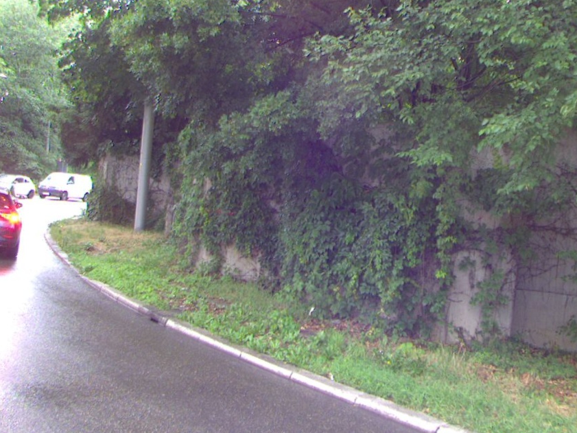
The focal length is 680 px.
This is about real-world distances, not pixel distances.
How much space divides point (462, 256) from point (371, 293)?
4.49 ft

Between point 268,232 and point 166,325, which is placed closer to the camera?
point 166,325

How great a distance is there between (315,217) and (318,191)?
402mm

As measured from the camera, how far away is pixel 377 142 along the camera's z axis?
947cm

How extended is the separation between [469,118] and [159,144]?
63.5ft

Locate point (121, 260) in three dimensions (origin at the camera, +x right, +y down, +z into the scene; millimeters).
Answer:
(-3757, 955, 15562)

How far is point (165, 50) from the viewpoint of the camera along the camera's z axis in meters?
10.0

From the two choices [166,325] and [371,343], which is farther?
[166,325]

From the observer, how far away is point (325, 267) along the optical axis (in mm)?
10045

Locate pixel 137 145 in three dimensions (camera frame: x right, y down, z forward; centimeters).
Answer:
(-593, -268, 2729)

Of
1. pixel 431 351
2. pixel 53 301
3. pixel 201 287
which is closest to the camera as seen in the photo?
pixel 431 351

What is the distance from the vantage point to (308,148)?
1090cm

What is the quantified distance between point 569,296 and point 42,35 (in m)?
63.8

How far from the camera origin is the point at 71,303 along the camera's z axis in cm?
1059

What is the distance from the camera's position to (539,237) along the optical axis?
32.6 feet

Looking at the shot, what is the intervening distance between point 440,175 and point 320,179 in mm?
1993

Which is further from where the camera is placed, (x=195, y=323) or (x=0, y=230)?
(x=0, y=230)

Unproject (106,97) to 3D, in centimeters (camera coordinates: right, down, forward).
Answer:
(-662, -419, 2532)

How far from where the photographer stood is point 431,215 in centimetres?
891

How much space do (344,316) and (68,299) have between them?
447cm

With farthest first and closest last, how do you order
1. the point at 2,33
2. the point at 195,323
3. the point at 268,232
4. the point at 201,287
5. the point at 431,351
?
the point at 2,33, the point at 268,232, the point at 201,287, the point at 195,323, the point at 431,351

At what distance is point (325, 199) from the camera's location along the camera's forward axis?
10010mm

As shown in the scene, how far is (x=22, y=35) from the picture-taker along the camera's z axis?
226 ft
